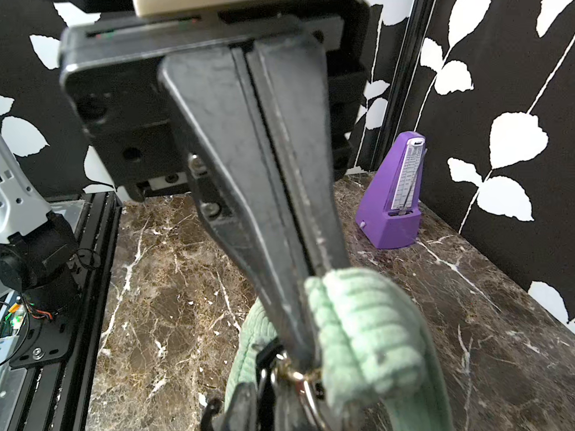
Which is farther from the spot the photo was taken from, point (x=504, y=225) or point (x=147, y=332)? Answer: point (x=504, y=225)
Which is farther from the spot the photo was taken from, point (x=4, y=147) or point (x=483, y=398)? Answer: point (x=483, y=398)
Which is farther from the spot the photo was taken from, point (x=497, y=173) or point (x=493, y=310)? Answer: point (x=497, y=173)
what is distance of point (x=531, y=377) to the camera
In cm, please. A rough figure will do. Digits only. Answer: 43
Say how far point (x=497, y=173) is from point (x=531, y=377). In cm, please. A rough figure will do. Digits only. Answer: 32
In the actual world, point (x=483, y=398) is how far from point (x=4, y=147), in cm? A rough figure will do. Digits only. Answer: 65
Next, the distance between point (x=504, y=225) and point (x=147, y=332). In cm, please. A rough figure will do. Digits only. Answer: 64
